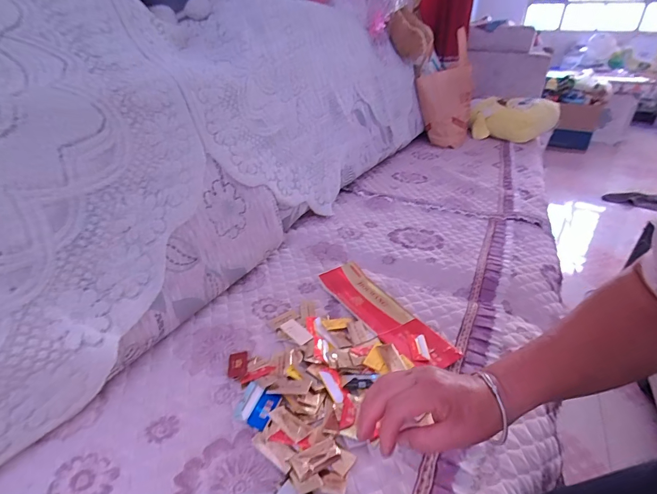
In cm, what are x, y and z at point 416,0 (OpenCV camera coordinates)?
(46.2, -129.0, 193.0)

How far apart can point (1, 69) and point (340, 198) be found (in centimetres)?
80.7

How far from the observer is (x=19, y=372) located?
358 millimetres

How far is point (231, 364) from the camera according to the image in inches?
20.20

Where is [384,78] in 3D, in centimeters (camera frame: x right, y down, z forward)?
(21.7, -65.1, 142.3)

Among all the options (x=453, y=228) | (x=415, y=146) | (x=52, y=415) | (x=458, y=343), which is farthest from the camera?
(x=415, y=146)

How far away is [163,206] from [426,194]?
0.876m

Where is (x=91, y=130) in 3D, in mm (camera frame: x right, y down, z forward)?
(-267, -131, 415)

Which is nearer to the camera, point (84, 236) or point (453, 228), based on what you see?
point (84, 236)

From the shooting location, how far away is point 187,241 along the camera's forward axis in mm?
541

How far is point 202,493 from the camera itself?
1.234 ft

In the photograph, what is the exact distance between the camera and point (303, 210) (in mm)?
885

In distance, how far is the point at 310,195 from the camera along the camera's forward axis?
0.893 metres

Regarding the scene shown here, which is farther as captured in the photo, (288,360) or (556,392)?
(288,360)

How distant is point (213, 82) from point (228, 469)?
1.812 feet

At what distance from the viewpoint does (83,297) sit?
41.3cm

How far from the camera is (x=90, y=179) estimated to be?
0.415 m

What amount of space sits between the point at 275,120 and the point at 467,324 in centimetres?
54.2

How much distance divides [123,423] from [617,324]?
54.1 centimetres

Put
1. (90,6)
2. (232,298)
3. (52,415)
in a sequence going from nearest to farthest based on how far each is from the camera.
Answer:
(52,415) < (90,6) < (232,298)

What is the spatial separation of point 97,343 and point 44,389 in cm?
6.1

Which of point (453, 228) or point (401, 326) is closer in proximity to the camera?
point (401, 326)

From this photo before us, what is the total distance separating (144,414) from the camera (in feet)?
1.463
